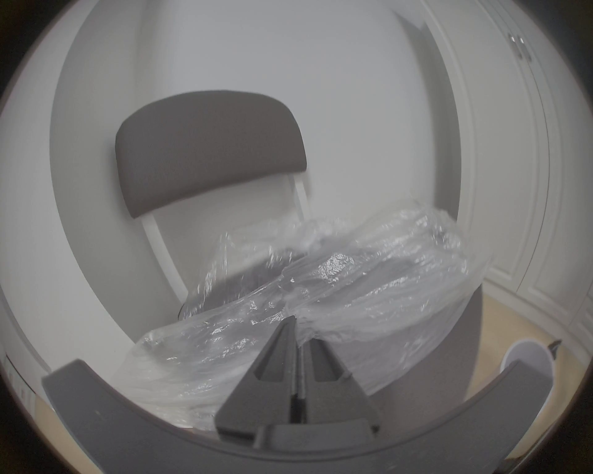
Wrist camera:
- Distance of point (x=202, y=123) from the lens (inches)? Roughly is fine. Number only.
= 9
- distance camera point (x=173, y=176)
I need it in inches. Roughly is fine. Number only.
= 8
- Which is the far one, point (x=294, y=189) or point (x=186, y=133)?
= point (x=294, y=189)
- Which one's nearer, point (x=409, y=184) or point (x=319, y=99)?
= point (x=319, y=99)
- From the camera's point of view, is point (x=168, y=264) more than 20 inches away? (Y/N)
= N
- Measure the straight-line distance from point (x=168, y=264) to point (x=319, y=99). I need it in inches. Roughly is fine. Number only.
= 22
